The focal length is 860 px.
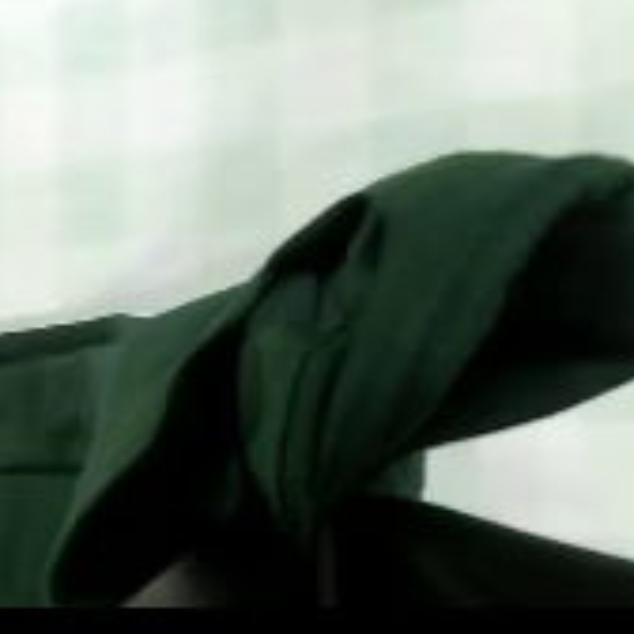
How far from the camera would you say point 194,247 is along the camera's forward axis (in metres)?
0.369

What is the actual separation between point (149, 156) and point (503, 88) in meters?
0.157

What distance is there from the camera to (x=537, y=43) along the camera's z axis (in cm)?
31.4

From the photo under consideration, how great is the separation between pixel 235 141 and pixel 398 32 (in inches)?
3.13

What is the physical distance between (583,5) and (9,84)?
267mm

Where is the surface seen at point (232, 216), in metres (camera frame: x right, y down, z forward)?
(-0.036, -0.042, 0.363)

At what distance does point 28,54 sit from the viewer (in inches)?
16.43

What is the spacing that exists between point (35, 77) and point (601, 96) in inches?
10.27

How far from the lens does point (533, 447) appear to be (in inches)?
11.98

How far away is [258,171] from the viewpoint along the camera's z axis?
359mm

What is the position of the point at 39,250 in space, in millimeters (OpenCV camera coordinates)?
(-131, -31, 405)

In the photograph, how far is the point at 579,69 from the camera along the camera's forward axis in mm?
307

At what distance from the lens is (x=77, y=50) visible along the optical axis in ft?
1.331

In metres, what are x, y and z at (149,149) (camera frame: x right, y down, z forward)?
(-0.075, -0.075, 0.384)

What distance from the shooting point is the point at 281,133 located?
356mm

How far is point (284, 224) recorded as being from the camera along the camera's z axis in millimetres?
353

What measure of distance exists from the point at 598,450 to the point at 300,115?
17.4 centimetres

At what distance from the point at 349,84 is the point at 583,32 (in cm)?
8.9

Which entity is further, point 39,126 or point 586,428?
point 39,126

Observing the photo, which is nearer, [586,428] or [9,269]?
[586,428]
